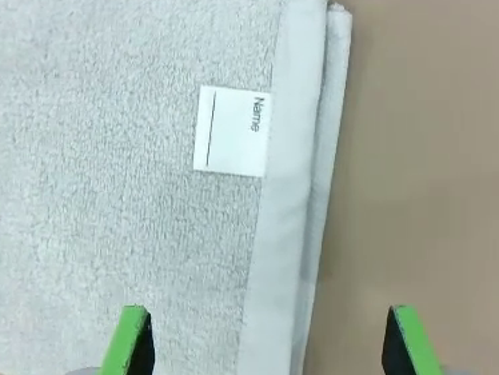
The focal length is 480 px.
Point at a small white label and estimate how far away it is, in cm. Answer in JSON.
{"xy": [232, 127], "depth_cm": 17.9}
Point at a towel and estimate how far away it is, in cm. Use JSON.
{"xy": [63, 151], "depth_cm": 18.8}
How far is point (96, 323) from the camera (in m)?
0.20
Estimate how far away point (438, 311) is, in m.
0.18
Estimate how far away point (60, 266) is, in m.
0.20
